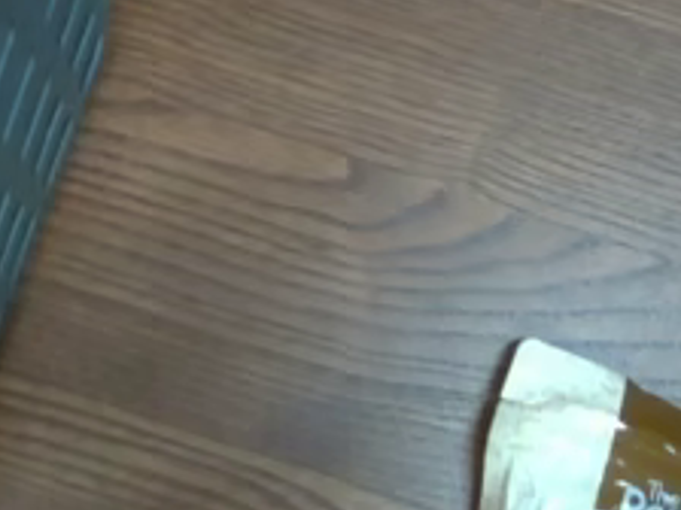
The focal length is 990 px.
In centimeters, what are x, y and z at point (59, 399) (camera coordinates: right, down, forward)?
(-11.1, 5.7, 38.7)

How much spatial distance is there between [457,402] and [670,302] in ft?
0.309

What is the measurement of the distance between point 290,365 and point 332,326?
23 mm

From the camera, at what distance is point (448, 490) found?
1.250 ft

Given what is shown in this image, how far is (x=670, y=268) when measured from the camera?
0.395m

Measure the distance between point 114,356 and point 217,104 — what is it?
4.28 inches

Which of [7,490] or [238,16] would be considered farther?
[238,16]

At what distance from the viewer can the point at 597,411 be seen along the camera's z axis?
14.35 inches

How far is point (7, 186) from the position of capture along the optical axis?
1.085 feet

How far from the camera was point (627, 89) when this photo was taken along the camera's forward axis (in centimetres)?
40.7

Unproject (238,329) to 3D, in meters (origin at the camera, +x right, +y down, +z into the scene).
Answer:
(-0.040, 0.030, 0.391)

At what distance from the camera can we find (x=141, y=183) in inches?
15.75

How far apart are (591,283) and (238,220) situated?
0.142 m

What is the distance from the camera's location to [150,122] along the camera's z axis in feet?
1.326

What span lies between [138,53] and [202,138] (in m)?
0.043

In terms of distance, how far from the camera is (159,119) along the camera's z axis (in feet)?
1.327

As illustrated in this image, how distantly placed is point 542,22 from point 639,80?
0.046 meters

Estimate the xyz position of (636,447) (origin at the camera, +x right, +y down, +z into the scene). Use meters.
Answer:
(0.109, 0.071, 0.357)

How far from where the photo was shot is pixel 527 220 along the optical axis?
0.398 m
